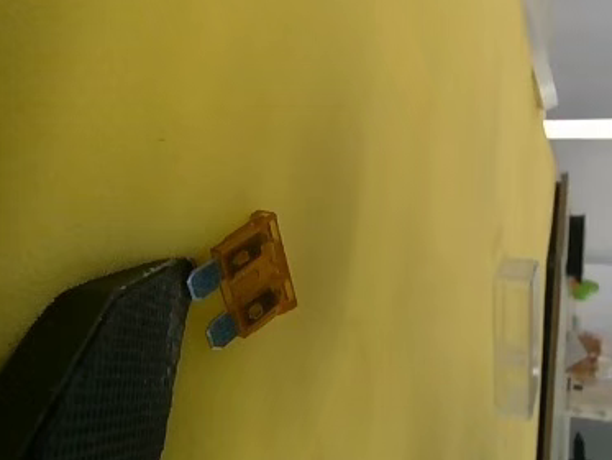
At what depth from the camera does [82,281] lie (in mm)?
83

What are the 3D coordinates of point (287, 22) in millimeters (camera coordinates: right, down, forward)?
(-4, -44, 137)

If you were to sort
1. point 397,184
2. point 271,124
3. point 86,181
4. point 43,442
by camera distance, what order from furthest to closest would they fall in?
point 397,184 > point 271,124 > point 86,181 > point 43,442

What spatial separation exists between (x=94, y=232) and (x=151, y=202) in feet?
0.042

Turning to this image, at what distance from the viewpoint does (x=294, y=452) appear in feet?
0.449

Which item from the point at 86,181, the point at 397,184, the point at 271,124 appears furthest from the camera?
the point at 397,184

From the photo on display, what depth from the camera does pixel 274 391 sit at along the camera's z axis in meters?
0.129

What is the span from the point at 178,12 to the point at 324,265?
70mm

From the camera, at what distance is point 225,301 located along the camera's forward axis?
108 millimetres

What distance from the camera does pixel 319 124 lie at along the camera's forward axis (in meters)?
0.151

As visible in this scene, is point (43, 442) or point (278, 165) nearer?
point (43, 442)

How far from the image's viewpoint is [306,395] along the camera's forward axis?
0.465 ft

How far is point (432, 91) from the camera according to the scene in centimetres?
24.6

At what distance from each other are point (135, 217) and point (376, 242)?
103 mm

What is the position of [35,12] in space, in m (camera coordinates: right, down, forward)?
(-0.033, -0.027, 0.080)

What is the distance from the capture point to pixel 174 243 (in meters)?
0.103

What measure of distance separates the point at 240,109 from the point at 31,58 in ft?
0.149

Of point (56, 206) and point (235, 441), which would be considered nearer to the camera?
point (56, 206)

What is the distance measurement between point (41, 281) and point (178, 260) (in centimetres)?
2.4

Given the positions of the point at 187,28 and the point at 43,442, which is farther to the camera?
the point at 187,28

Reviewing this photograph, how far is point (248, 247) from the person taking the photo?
112 millimetres

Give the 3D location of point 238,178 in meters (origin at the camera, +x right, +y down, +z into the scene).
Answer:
(-0.012, -0.009, 0.119)
